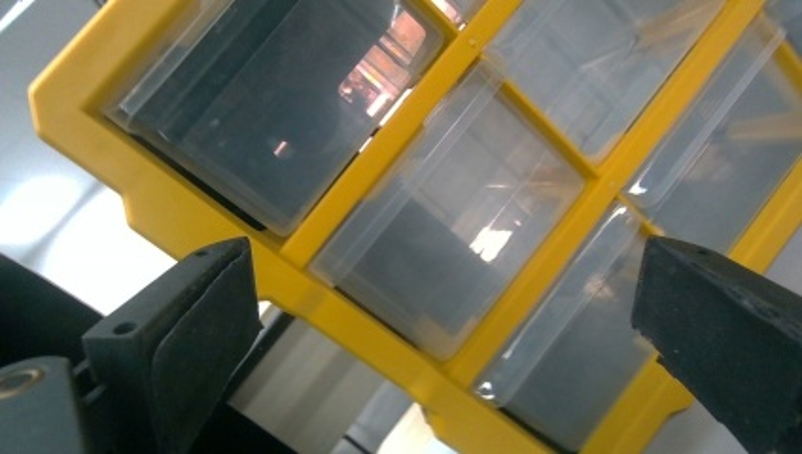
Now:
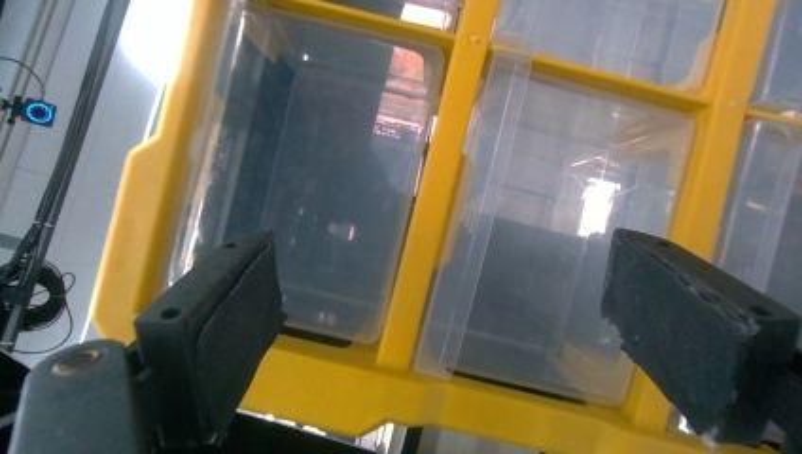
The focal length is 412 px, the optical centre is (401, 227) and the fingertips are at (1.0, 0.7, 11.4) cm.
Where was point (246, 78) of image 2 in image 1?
out of view
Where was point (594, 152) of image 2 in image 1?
[512, 181]
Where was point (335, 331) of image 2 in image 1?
[254, 215]
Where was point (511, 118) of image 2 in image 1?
[466, 120]
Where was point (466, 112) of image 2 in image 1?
[434, 99]
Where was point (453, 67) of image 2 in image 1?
[444, 56]
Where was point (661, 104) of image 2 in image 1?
[572, 164]
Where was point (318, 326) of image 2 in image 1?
[240, 204]
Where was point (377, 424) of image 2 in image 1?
[260, 298]
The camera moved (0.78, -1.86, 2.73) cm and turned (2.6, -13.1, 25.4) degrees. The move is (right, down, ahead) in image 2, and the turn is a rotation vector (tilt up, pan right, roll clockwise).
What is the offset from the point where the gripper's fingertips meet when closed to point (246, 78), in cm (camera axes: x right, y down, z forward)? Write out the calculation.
Match in image 1: out of view, so can't triangulate
Depth ≈ 15.0 cm
Right of the camera = (x − centre x) × depth ÷ focal length = (246 − 401) × 15.0 ÷ 412 = -5.6 cm
Down from the camera = (y − centre y) × depth ÷ focal length = (78 − 227) × 15.0 ÷ 412 = -5.4 cm
From the fingertips = (right, down, depth) − fingertips = (-5.6, -5.4, 15.0) − (1.0, 0.7, 11.4) = (-6.6, -6.1, 3.6) cm
If I closed now, would that point be between the fingertips? no
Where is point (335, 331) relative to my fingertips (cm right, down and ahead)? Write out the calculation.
Match in image 1: (254, 215)
Lens distortion: small
Corrected for the turn = (254, 215) rotated by (-2.6, 13.1, -25.4) degrees = (363, 274)
Parallax in y = 274 − 331 = -57 px
Pixels from centre = 274 − 227 = 47 px
Depth = (focal length × move down − pixels from centre × move ahead) ÷ parallax = (412 × (-1.86) − 47 × 2.73) ÷ (-57) = (-766.32 − 128.31) ÷ (-57) = -894.63 ÷ (-57) = 15.7 cm
Right of the camera = (x − centre x) × depth ÷ focal length = (335 − 401) × 15.7 ÷ 412 = -2.5 cm
Down from the camera = (y − centre y) × depth ÷ focal length = (331 − 227) × 15.7 ÷ 412 = 4.0 cm
From the fingertips = (right, down, depth) − fingertips = (-2.5, 4.0, 15.7) − (1.0, 0.7, 11.4) = (-3.5, 3.3, 4.3) cm
If I closed now, would that point be between the fingertips? no
